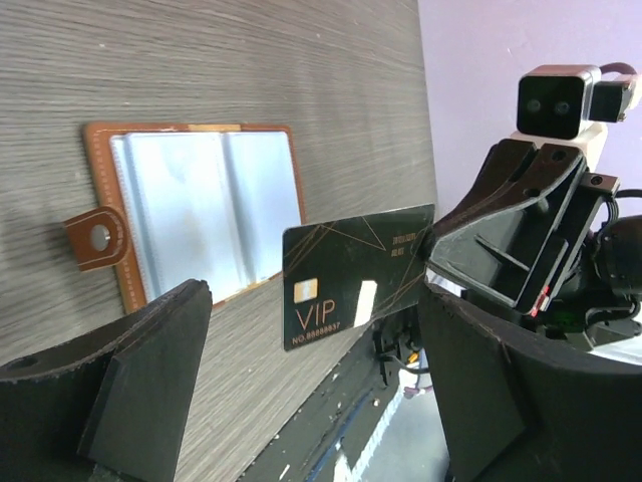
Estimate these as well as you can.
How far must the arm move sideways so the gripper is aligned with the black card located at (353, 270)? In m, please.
0.017 meters right
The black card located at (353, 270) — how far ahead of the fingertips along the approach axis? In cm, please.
~1.8 centimeters
